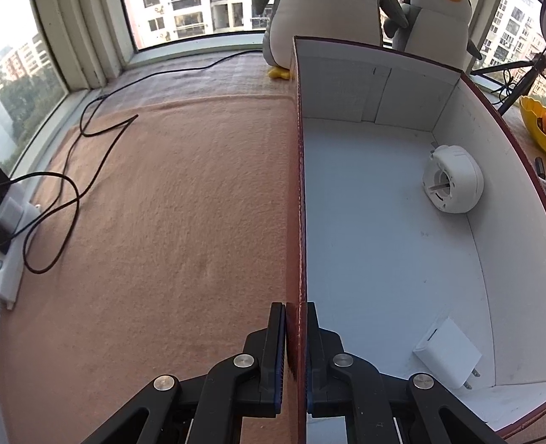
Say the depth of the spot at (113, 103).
The depth is 34.1 cm.
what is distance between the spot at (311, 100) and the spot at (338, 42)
7.7 cm or so.
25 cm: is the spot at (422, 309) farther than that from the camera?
no
